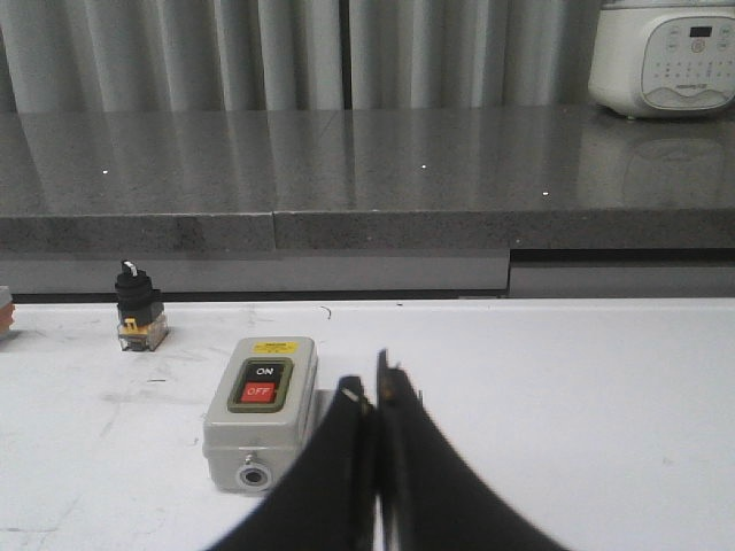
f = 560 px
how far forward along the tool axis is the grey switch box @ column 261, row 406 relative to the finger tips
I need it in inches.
7.0

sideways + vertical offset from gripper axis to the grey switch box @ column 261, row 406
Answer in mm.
left 64, down 122

